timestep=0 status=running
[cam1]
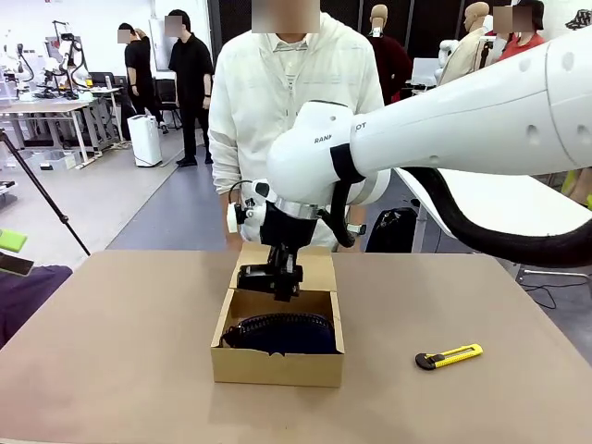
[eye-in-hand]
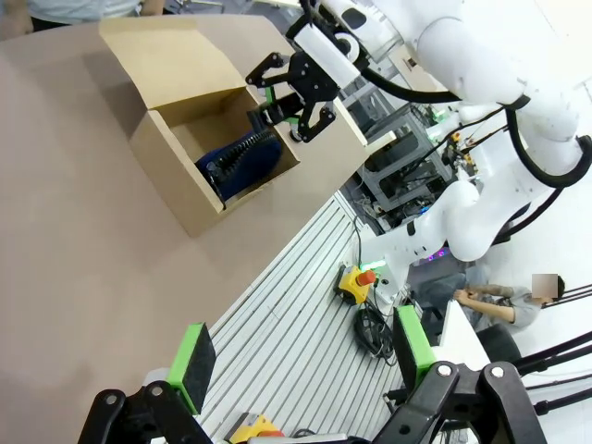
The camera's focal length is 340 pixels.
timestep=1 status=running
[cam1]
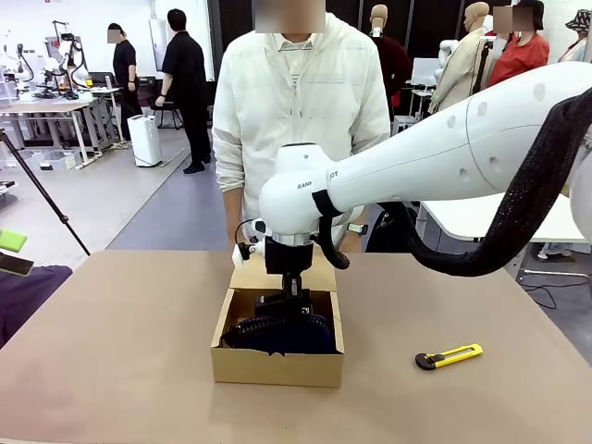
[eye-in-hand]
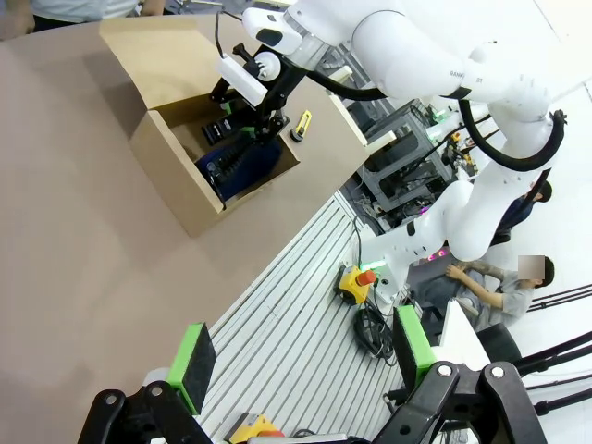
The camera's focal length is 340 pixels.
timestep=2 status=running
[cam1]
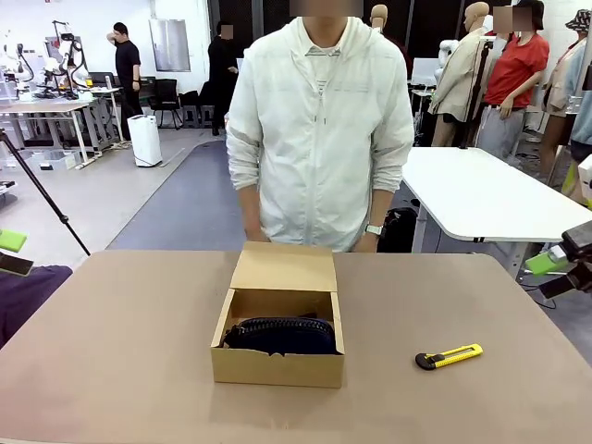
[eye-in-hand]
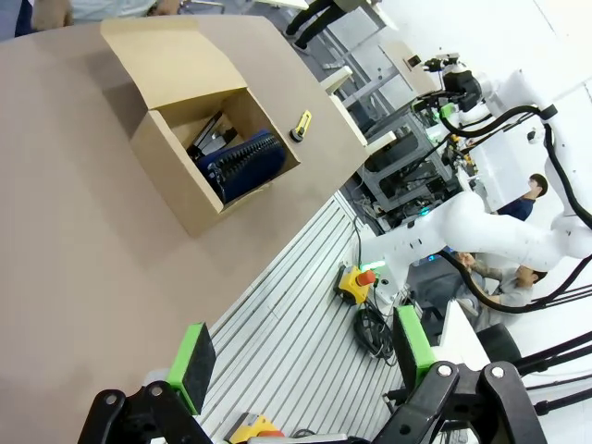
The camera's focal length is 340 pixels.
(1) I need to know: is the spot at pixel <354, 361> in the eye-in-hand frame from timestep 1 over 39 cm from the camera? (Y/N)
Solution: Y
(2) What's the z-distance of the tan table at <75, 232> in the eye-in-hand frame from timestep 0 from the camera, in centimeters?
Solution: ~36.8 cm
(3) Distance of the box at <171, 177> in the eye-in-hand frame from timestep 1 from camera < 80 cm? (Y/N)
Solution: Y
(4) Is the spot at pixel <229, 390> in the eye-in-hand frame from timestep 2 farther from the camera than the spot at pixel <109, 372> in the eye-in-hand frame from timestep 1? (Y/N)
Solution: Y
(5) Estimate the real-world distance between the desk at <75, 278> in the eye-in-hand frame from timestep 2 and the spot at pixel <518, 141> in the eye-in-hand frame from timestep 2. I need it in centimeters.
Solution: ~315.6 cm
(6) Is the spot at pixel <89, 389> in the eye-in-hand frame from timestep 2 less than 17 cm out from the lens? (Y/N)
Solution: N
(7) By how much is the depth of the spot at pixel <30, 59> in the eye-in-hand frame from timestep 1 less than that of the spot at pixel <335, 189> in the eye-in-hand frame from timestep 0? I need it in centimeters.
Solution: 46.3 cm
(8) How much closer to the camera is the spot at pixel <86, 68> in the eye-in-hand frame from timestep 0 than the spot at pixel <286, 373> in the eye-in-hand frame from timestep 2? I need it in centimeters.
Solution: 22.6 cm
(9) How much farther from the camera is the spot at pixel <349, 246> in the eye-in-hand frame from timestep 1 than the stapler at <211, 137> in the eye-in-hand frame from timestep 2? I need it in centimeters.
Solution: 42.7 cm
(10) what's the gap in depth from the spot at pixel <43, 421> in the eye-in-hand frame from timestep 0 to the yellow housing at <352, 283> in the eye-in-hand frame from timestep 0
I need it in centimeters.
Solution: ~62.3 cm
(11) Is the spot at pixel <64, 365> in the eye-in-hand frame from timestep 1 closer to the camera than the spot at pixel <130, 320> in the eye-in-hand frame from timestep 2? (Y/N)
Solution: Y
